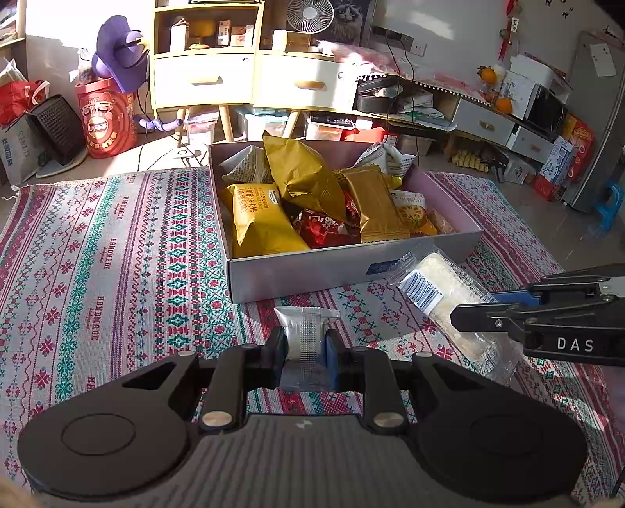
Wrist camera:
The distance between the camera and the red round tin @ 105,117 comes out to 83.1 cm.
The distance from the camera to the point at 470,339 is 15.7 cm.
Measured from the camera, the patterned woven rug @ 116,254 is 22.7 cm away.
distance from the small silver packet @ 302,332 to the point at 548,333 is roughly 11.9 cm
